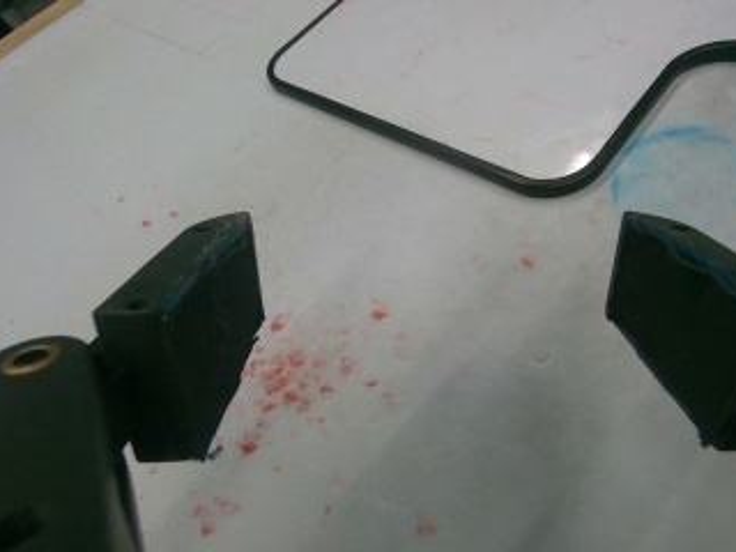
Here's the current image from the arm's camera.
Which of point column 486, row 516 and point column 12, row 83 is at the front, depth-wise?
Point column 486, row 516

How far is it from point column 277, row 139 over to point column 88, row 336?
10.1cm

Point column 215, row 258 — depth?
9.3cm

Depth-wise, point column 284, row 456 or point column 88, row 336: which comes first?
Point column 284, row 456

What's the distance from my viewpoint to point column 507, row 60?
18.4cm

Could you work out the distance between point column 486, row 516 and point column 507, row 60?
15.6cm

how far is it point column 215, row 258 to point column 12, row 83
30.6cm

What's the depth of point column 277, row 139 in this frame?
20.7cm

